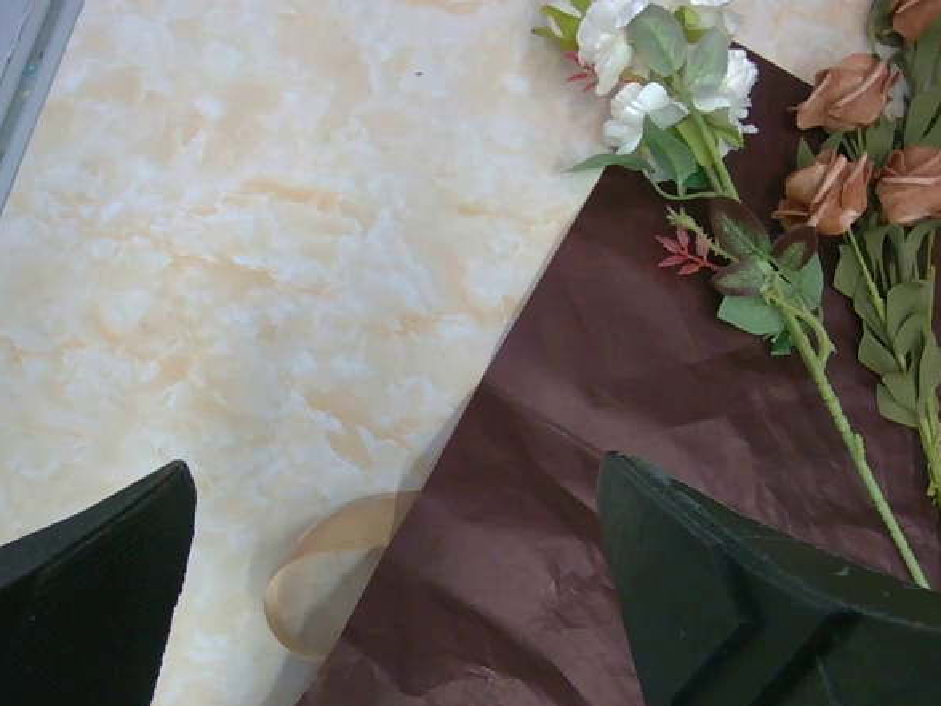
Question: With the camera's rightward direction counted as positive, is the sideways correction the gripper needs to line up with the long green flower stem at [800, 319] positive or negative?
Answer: positive

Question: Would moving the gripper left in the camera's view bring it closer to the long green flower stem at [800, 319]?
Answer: no

